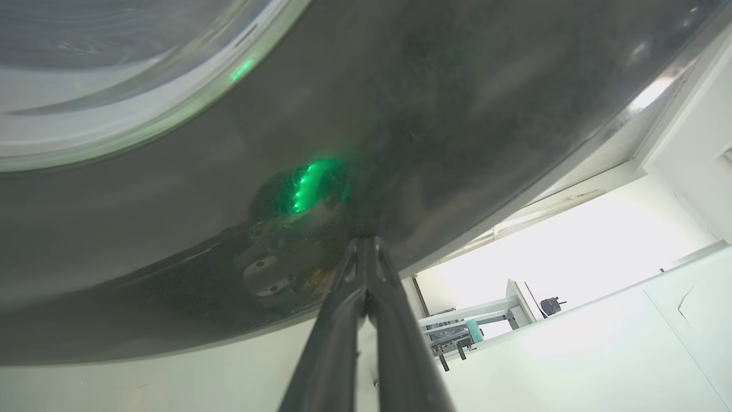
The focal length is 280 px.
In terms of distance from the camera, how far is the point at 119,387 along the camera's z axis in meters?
0.39

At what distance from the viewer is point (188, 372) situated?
0.49m

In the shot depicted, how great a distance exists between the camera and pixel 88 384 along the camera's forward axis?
35.6 centimetres
